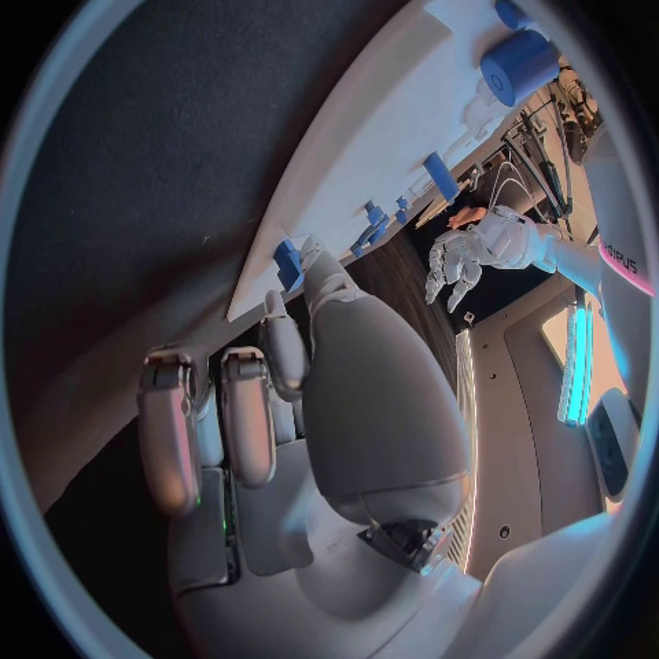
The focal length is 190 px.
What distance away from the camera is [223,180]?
0.199ft

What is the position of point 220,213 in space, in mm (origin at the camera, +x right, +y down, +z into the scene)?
(-50, -45, 74)

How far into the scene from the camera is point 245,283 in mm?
141

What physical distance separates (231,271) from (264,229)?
40mm

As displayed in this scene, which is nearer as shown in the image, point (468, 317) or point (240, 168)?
point (240, 168)

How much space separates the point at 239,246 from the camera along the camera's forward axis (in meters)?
0.106

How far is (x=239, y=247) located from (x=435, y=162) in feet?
0.547

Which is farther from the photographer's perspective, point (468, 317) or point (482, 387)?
point (468, 317)

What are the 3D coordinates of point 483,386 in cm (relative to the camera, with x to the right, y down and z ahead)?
(186.5, 53.8, 165.3)

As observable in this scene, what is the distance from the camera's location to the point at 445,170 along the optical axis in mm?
117

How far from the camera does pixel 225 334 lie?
21.9 centimetres

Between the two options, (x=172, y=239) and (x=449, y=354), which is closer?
(x=172, y=239)

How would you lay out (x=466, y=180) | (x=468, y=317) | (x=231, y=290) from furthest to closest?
(x=468, y=317)
(x=466, y=180)
(x=231, y=290)

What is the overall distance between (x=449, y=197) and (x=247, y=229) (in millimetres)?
163

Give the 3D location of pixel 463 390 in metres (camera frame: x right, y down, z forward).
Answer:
(1.616, 0.574, 1.757)

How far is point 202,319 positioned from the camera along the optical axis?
0.466 feet

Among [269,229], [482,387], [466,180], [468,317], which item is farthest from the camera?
[468,317]

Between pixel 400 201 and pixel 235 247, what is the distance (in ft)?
0.808

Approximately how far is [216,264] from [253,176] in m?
0.053

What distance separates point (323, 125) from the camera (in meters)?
0.060

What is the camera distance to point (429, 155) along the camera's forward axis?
0.117 metres

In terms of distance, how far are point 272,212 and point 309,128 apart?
42mm

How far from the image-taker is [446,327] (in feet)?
7.825
